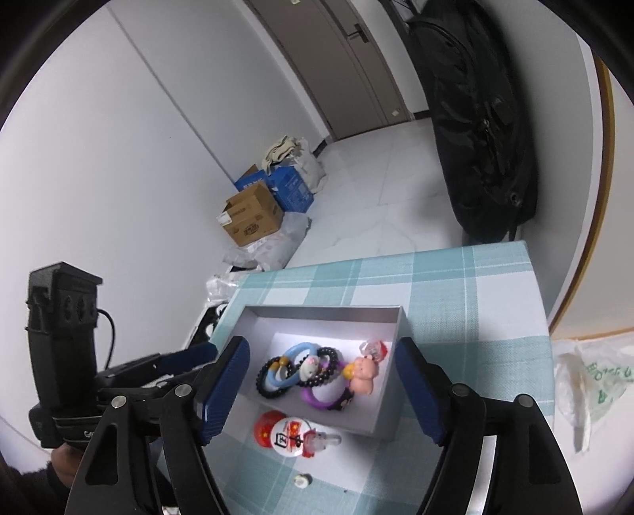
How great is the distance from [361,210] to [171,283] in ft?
3.282

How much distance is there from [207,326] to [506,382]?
116.9 cm

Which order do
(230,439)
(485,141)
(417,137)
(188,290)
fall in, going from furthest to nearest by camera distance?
1. (417,137)
2. (188,290)
3. (485,141)
4. (230,439)

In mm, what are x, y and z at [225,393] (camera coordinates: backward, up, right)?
(-78, -44, -36)

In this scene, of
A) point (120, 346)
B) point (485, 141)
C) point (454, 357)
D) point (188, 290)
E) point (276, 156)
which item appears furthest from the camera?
point (276, 156)

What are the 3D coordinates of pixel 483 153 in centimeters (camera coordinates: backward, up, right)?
(-26.3, 17.4, 23.0)

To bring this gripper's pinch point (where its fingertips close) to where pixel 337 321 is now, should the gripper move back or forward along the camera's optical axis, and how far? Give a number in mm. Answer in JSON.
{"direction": "forward", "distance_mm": 99}

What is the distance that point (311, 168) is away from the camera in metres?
1.517

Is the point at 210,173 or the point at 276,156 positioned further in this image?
the point at 276,156

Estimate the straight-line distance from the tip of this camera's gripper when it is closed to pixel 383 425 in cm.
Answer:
7.6

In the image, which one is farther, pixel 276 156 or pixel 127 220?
pixel 276 156

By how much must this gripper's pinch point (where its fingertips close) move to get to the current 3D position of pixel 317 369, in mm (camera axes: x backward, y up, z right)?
(-90, -53, -6)

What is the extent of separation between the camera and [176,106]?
92.2 cm

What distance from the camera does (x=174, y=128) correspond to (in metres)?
0.934

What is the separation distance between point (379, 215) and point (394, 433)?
1.054 meters

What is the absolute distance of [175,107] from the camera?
0.914m

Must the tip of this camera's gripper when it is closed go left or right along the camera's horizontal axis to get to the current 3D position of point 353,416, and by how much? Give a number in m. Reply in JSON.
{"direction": "right", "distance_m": 0.026}

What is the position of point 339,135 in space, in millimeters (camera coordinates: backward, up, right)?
(-2257, 1463, 172)

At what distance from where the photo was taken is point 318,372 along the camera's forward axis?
219 mm

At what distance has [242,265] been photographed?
1211 mm

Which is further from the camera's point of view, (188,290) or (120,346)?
(188,290)

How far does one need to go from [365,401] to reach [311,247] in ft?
3.355

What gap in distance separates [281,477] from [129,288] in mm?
1012

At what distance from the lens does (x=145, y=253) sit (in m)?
0.869

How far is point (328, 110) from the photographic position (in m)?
2.060

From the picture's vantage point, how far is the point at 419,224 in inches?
37.15

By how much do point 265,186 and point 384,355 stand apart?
3.802ft
